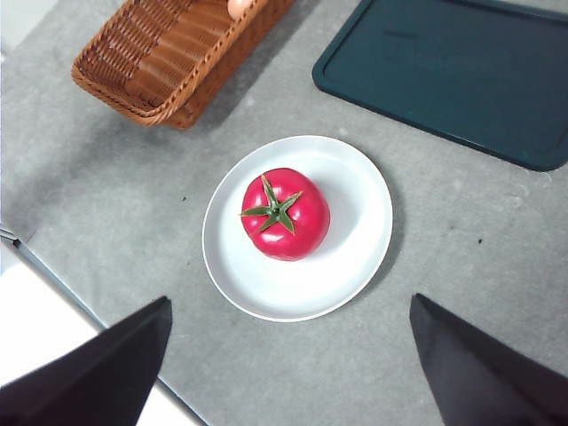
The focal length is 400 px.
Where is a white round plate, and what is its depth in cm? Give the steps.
Pixel: (355, 240)
Opposite edges: (201, 229), (391, 229)
Size in the image = 391 − 201 = 190 px
Actual size ≈ 18.5 cm
Depth = focal length × actual size ÷ size in the image = 400 × 18.5 ÷ 190 = 38.9 cm
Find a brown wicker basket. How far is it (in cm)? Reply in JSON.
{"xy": [169, 53], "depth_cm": 53.6}
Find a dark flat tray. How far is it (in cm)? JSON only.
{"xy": [453, 74], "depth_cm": 39.8}
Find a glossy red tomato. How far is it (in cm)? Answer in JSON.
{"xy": [284, 214], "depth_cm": 32.4}
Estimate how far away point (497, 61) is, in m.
0.388
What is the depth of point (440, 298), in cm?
32.8
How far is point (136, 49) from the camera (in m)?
0.537
